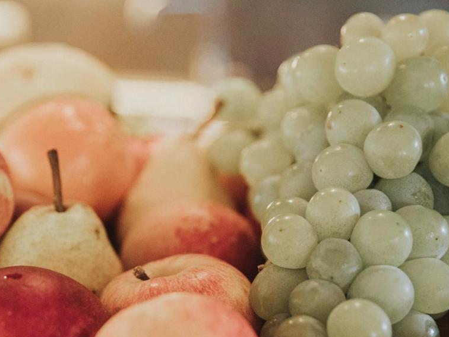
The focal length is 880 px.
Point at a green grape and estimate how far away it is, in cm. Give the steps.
Location: (419, 84)
Endpoints: (383, 93), (446, 76)
Span in the image = sqrt((446 - 383)**2 + (93 - 76)**2) = 65 px
Actual span ~ 2.7 cm
Depth = focal length * actual span / span in the image = 880 * 2.7 / 65 = 36.6 cm
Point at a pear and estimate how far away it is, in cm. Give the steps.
Location: (59, 241)
Endpoints: (12, 227), (118, 258)
Span in the image = sqrt((118 - 12)**2 + (258 - 227)**2) = 110 px
Actual span ~ 5.1 cm
Depth = focal length * actual span / span in the image = 880 * 5.1 / 110 = 40.8 cm
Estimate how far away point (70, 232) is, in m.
0.408
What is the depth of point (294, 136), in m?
0.400
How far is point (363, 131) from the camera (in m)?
0.363
